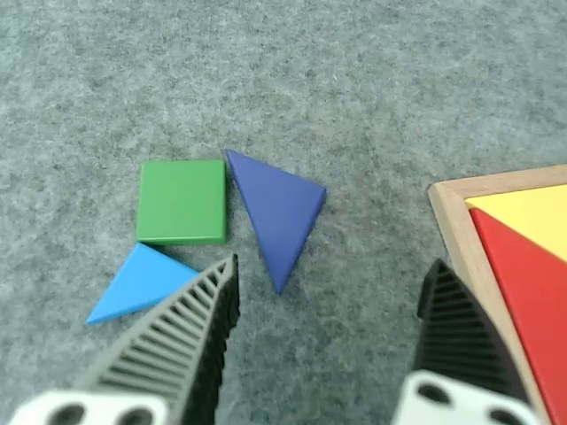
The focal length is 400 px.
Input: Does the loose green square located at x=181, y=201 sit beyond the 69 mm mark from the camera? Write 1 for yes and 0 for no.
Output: 1
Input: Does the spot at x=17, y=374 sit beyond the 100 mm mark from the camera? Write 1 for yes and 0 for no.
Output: 1
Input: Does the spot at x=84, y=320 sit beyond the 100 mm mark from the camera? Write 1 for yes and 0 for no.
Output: 1
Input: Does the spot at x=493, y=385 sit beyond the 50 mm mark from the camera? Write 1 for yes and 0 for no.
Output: 1
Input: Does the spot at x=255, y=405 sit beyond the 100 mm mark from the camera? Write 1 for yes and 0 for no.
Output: 1
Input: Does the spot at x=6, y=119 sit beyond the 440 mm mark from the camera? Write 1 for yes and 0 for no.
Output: 0
